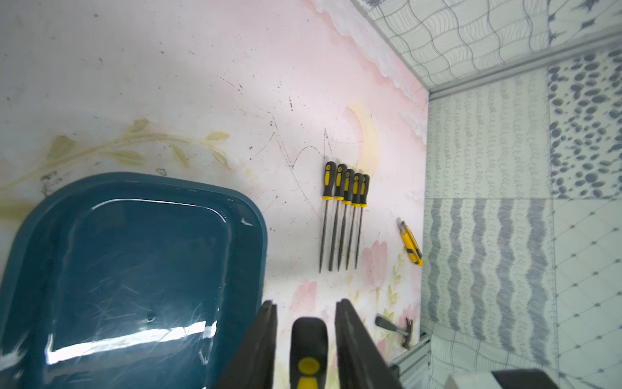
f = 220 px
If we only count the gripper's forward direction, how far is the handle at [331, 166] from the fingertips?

around 11.2 inches

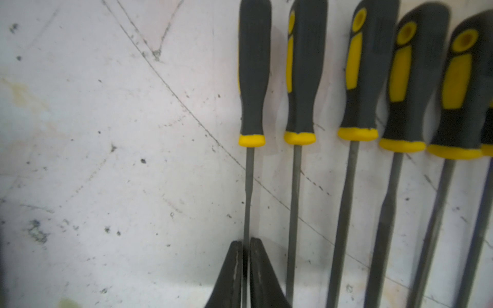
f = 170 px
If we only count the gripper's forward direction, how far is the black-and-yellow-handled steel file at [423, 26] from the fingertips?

around 1.1 inches

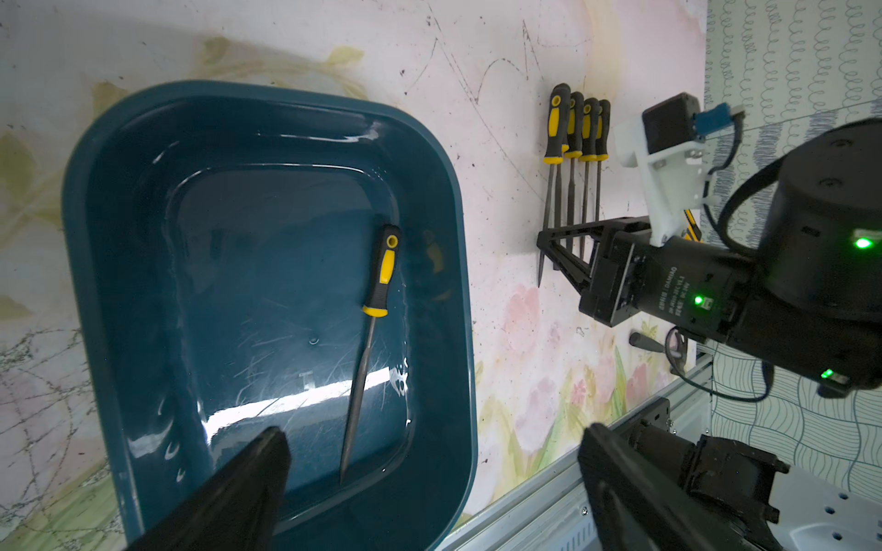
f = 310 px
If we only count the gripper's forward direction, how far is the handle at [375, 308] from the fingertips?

around 4.7 inches

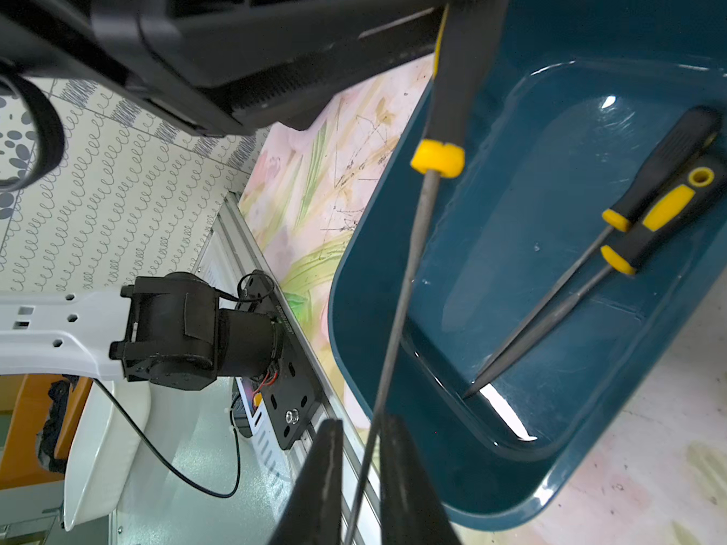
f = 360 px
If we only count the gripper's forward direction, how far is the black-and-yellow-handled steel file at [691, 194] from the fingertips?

around 3.5 inches

